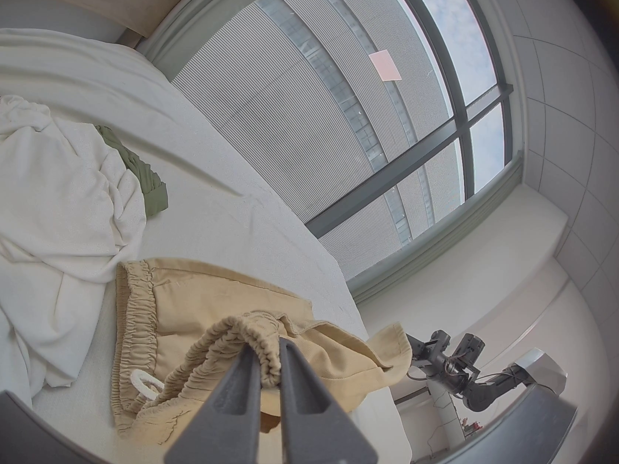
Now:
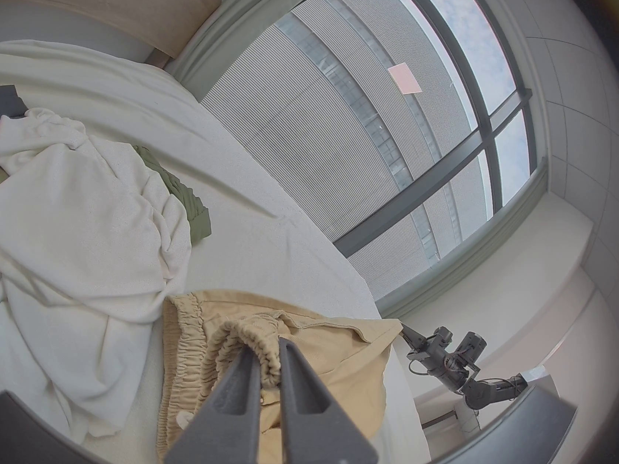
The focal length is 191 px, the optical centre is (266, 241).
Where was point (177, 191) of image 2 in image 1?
[134, 166]
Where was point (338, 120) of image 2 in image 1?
[311, 102]
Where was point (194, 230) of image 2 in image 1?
[149, 202]
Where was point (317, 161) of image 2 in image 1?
[289, 143]
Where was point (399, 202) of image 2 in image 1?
[370, 185]
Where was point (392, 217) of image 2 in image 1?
[363, 199]
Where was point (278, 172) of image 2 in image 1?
[249, 153]
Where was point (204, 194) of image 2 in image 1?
[164, 171]
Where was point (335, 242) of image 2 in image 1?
[307, 223]
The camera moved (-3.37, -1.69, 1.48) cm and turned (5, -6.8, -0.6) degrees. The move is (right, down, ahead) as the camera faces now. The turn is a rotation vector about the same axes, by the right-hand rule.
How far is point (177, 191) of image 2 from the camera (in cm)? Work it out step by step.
In image 1: (134, 166)
Lens distortion: too large to triangulate
Depth ≈ 22.1 cm
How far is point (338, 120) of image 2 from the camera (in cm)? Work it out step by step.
In image 1: (311, 102)
Lens distortion: too large to triangulate
Depth ≈ 96.4 cm
